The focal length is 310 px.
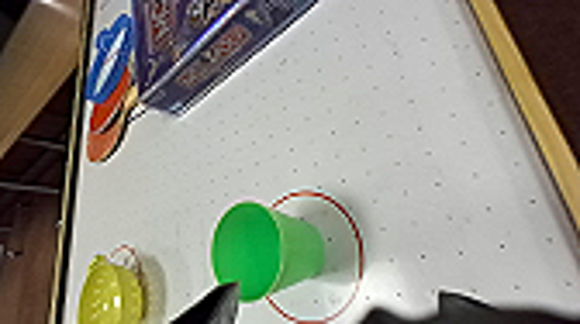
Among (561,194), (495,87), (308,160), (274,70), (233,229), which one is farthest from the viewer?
(274,70)

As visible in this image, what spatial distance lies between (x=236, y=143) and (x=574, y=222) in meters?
0.32

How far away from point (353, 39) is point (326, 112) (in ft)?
0.26

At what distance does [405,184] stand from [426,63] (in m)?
0.11

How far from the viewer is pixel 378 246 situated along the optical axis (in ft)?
0.85

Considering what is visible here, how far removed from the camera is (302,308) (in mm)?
290

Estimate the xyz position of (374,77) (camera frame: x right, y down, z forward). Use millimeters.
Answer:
(81, -80, 296)

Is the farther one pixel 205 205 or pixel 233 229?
pixel 205 205

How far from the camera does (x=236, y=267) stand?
0.27 m

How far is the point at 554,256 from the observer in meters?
0.19

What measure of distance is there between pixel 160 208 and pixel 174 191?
0.04 m

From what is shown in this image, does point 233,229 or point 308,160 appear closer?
point 233,229

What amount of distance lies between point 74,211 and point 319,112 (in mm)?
596

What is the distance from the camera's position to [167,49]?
42.3 centimetres

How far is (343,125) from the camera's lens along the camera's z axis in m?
0.31

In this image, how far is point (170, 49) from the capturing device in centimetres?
41.8

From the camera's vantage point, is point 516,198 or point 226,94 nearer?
point 516,198

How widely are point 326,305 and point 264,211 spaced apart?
0.330 feet

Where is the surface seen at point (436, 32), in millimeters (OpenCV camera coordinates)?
(127, -112, 269)

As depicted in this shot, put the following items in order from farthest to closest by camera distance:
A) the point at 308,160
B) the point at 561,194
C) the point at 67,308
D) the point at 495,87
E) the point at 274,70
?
the point at 67,308 > the point at 274,70 > the point at 308,160 > the point at 495,87 > the point at 561,194

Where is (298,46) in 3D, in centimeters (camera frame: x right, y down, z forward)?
(1.1, -13.6, 36.5)

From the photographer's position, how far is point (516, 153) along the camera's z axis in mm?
216

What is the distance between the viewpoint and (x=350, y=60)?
1.041 feet
